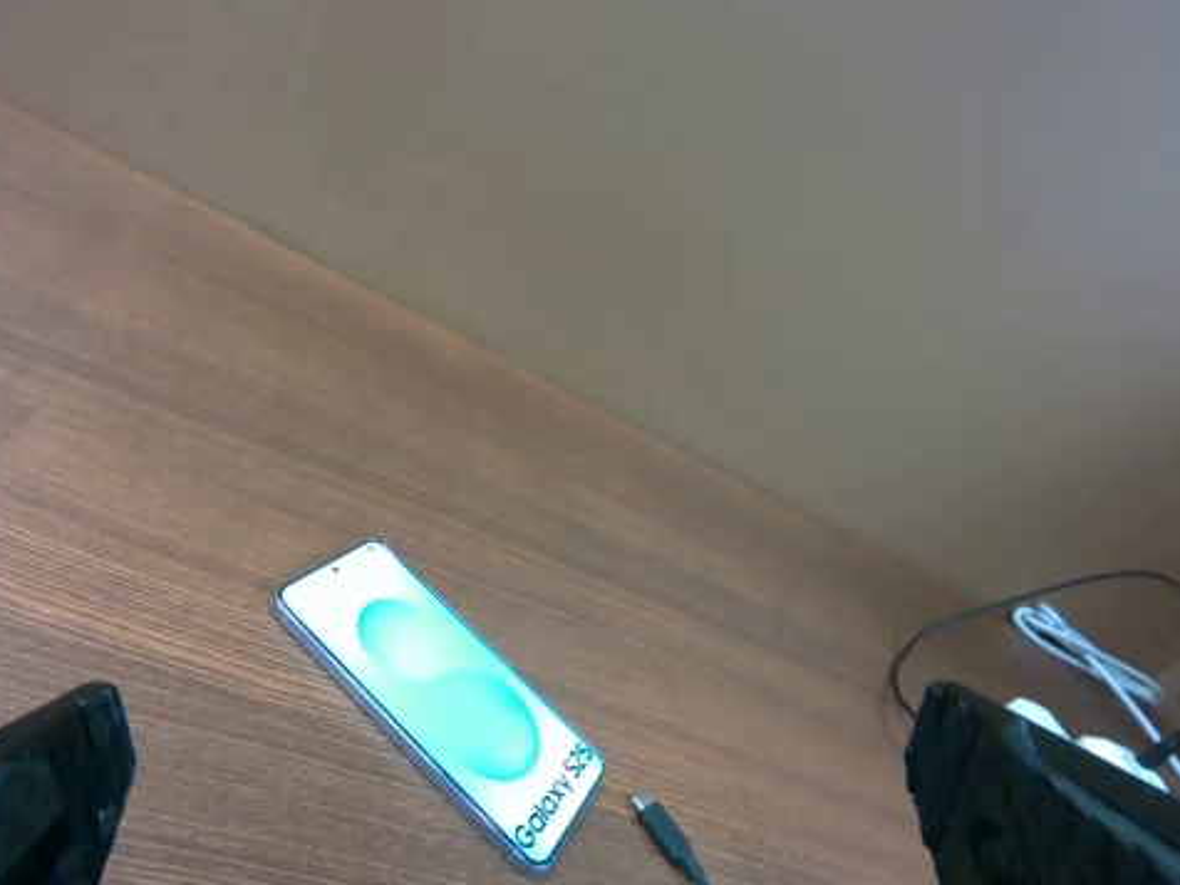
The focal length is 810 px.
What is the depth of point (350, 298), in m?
0.56
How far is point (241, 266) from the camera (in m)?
0.51
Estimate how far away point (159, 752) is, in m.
0.25
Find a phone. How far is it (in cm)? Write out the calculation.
Position in the image: (506, 759)
Opposite edges: (322, 568), (574, 828)
Size in the image = sqrt((574 - 322)^2 + (828 - 568)^2) = 362 px
Actual size ≈ 14.3 cm
Distance from the camera = focal length * actual size / size in the image = 810 * 14.3 / 362 = 32.0 cm
